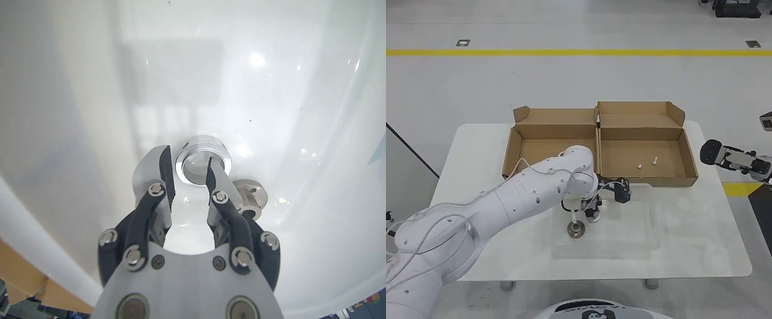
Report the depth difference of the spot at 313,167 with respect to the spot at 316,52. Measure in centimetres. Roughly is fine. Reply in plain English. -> About 5 centimeters further away.
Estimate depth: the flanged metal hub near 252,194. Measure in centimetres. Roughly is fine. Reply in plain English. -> About 15 centimeters from the camera.
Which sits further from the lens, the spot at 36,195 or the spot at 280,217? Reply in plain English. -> That would be the spot at 280,217.
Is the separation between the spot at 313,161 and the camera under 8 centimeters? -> No.
